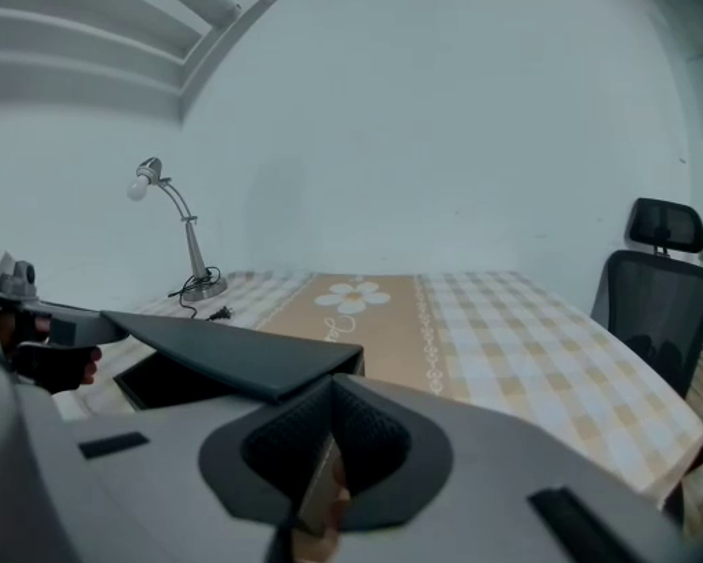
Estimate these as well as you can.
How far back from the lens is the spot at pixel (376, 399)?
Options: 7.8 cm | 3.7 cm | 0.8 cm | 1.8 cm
7.8 cm
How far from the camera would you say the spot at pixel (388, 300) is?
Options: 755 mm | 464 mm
464 mm
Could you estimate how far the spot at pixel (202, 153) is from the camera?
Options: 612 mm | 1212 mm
612 mm
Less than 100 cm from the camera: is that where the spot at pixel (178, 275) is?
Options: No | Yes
Yes
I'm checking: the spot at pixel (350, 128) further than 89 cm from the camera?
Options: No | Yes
No
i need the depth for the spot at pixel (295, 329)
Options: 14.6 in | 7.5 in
14.6 in
